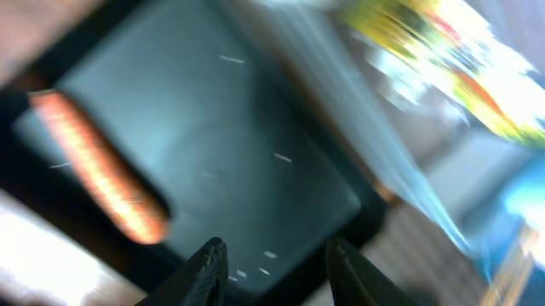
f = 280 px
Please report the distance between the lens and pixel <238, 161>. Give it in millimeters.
roughly 239 millimeters
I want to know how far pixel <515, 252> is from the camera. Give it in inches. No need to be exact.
roughly 11 inches
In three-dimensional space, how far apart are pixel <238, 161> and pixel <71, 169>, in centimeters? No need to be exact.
roughly 13 centimeters
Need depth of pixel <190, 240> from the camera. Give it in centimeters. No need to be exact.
roughly 25 centimeters
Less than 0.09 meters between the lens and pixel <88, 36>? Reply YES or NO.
NO
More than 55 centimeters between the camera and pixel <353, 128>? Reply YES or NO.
NO
